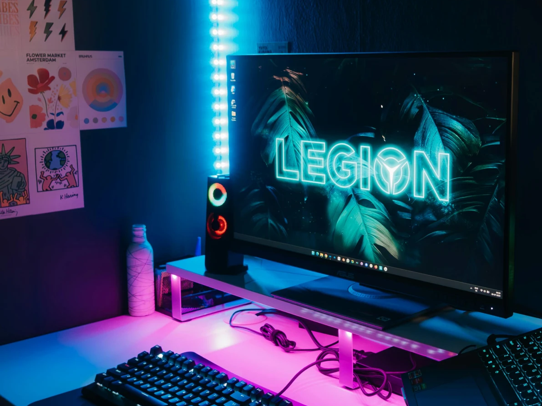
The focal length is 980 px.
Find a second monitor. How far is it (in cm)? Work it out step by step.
Pixel: (379, 176)
Edges: (230, 106), (511, 241)
Size in the image = √((511 − 230)² + (241 − 106)²) = 312 px
True size ≈ 42.7 cm
Depth = focal length × true size ÷ size in the image = 980 × 42.7 ÷ 312 = 134.1 cm
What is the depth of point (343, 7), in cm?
160.3
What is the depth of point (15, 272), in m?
1.516
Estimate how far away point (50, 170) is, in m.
1.536
